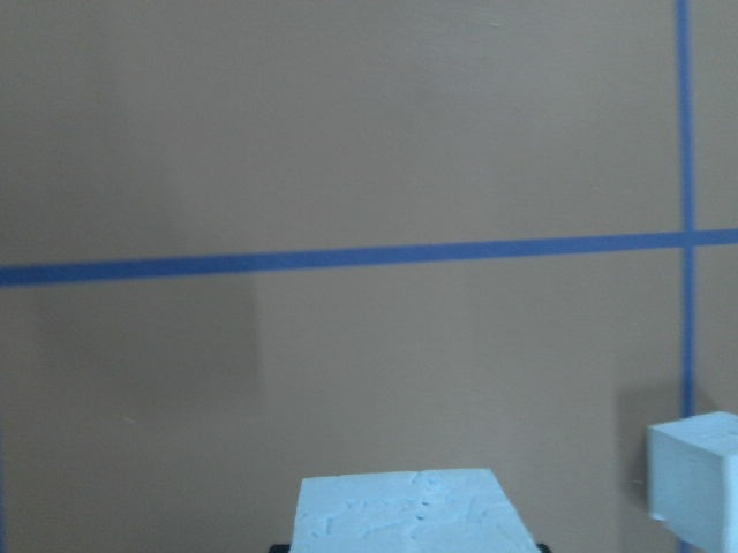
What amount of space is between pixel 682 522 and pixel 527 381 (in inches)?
4.82

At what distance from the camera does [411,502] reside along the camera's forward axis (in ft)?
0.49

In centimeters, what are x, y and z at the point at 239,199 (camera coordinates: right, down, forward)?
(-6.7, -4.1, 27.6)

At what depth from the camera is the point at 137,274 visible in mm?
266

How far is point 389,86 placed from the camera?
29.2cm

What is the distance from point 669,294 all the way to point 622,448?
0.10 meters

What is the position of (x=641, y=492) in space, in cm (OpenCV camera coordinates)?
(17.5, 13.8, 34.3)

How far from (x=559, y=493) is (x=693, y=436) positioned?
86 millimetres

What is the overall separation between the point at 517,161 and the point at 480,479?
0.21 m

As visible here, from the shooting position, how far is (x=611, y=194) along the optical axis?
32.8 cm

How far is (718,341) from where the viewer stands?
35.2 centimetres

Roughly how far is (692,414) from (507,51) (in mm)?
260

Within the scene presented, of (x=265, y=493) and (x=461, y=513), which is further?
(x=265, y=493)

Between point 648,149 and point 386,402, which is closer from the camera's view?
point 386,402

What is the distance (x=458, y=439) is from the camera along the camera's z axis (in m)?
0.31

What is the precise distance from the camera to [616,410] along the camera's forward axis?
336 mm

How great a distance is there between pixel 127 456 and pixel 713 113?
0.40 m

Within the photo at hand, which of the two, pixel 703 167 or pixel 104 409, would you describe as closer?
pixel 104 409

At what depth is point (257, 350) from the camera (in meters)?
0.28

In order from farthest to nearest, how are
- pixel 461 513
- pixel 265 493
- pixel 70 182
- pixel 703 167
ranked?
pixel 703 167 → pixel 265 493 → pixel 70 182 → pixel 461 513

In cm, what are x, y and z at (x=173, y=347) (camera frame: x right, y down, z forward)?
(-9.9, 3.5, 27.2)

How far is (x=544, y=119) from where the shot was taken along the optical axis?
315 millimetres

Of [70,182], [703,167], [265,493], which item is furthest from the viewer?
[703,167]
